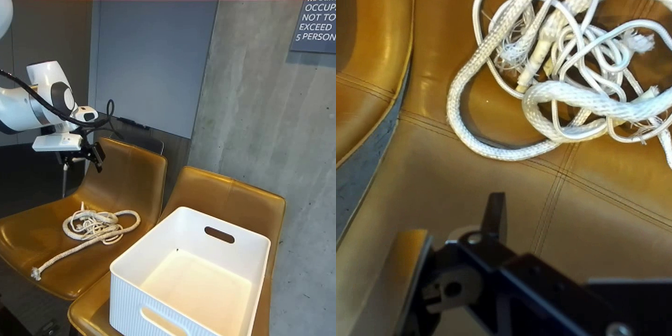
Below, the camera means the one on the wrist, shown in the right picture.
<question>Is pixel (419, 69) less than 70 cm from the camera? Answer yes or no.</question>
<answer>yes</answer>
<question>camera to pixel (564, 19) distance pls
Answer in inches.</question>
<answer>12.4 in</answer>
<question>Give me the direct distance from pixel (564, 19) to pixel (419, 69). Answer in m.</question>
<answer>0.180 m</answer>
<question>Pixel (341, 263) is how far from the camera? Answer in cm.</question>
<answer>33.7 cm</answer>
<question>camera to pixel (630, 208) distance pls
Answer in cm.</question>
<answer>41.1 cm</answer>
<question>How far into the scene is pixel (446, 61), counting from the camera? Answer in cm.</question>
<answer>39.3 cm</answer>
